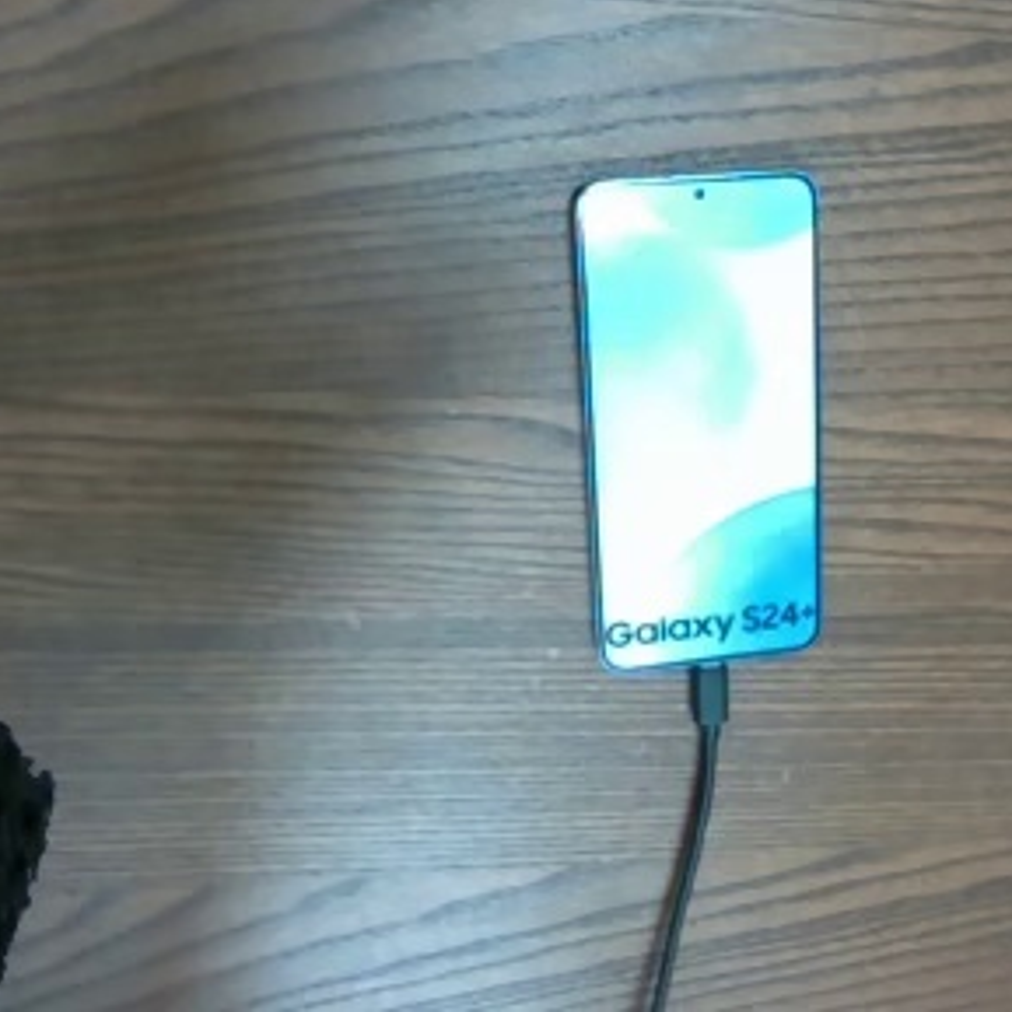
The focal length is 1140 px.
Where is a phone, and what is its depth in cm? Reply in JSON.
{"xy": [698, 243], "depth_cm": 34.5}
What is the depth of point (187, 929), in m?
0.371
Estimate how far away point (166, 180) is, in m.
0.323
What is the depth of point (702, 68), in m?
0.343
